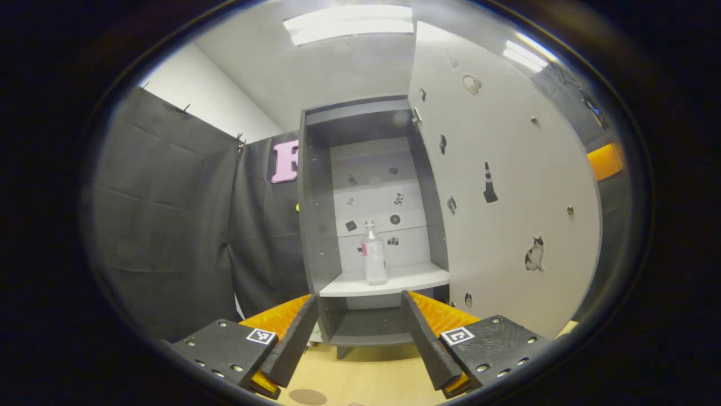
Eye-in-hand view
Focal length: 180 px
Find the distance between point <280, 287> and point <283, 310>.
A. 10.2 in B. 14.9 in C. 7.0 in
C
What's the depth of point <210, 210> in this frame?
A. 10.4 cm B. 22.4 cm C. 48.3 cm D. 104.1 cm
B
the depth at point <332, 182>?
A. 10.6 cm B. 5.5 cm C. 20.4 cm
C
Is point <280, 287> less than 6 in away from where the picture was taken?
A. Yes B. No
B
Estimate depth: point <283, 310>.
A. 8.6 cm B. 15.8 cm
A
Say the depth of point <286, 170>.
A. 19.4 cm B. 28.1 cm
B
